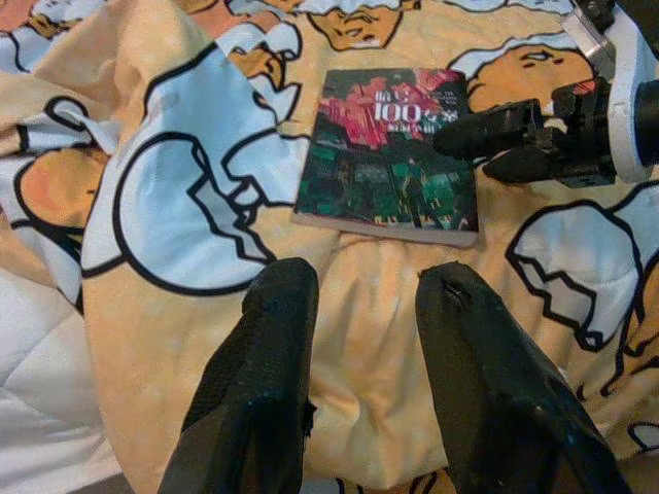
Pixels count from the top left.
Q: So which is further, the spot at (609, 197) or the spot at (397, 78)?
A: the spot at (397, 78)
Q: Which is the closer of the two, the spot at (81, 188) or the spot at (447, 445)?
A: the spot at (447, 445)
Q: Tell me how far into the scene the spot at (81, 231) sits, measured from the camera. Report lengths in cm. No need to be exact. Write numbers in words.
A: twenty-nine centimetres
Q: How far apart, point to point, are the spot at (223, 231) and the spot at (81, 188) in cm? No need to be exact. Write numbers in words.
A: eleven centimetres
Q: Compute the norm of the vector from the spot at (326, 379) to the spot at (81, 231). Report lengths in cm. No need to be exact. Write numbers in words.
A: twenty centimetres
